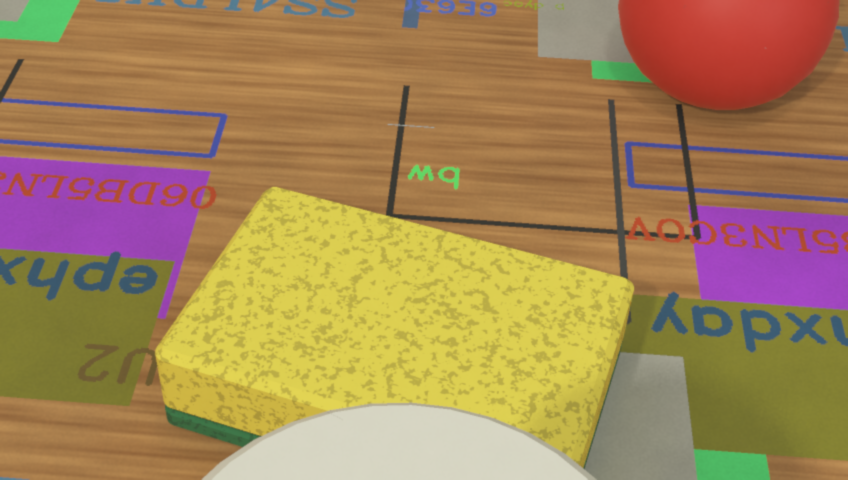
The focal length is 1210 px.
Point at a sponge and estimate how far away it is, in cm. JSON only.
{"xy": [388, 327], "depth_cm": 29.2}
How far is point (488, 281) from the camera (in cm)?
30.4
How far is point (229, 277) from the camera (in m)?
0.302
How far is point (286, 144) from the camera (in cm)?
38.5
